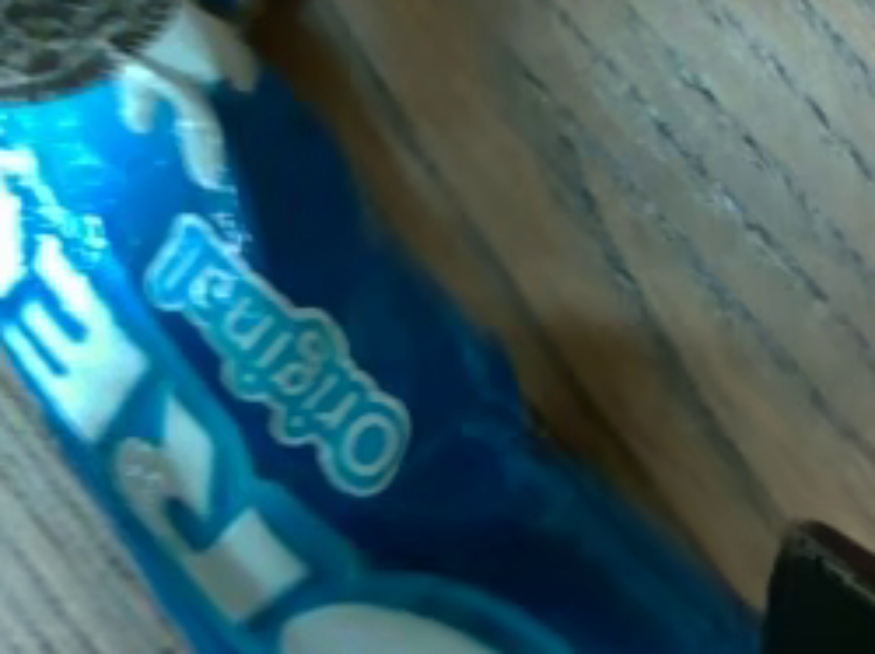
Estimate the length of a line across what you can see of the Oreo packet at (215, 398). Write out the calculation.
Actual size ≈ 3.9 cm
Edge pixels: (100, 496), (394, 247)
Size in pixels = sqrt((394 - 100)^2 + (496 - 247)^2) = 385 px
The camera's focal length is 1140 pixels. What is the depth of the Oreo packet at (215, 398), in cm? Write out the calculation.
Depth = focal length * actual size / size in pixels = 1140 * 3.9 / 385 = 11.5 cm
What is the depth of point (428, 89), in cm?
13.6
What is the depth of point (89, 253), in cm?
10.4
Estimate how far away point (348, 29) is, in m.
0.14
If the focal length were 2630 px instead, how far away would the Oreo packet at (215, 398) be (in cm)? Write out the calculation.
Depth = focal length * actual size / size in pixels = 2630 * 3.9 / 385 = 26.6 cm
